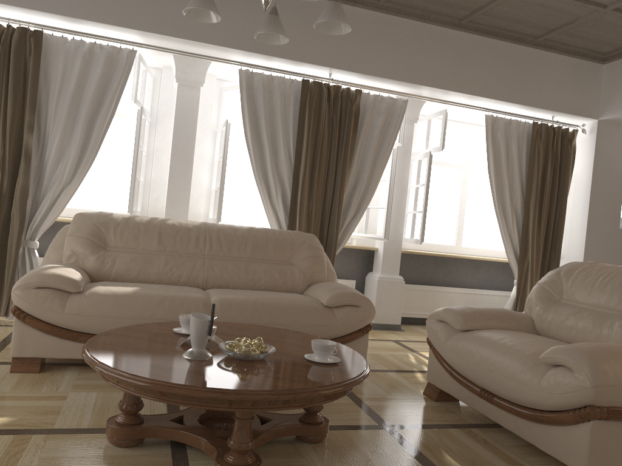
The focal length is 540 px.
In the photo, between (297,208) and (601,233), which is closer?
(297,208)

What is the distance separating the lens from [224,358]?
6.82 ft

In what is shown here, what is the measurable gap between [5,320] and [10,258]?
48 centimetres

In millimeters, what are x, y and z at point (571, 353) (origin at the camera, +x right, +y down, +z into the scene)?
(1062, 491, 2193)

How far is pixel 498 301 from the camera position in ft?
19.9

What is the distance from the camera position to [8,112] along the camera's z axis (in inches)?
156

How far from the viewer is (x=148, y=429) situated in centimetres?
212

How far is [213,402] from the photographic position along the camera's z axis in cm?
175

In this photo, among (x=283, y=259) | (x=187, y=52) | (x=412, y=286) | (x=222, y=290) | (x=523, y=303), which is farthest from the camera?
(x=412, y=286)

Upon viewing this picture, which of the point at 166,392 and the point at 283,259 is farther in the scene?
the point at 283,259

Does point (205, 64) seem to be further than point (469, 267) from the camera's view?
No

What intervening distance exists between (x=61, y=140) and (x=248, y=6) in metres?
1.81

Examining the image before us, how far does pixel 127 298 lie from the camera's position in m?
3.03

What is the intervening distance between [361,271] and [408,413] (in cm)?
288

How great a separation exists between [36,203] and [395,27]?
3.32m

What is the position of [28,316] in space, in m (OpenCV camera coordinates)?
(-1.51, 0.45, 2.88)

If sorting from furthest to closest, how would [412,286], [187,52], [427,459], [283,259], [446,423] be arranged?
[412,286]
[187,52]
[283,259]
[446,423]
[427,459]

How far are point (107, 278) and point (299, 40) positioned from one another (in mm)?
2464

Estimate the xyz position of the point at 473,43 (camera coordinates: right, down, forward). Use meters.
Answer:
(1.49, -1.74, 4.95)

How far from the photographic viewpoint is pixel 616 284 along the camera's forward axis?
2763mm

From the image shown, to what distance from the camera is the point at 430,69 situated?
4836mm

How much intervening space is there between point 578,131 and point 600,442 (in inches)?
171

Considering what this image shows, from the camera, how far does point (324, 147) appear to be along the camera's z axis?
469cm
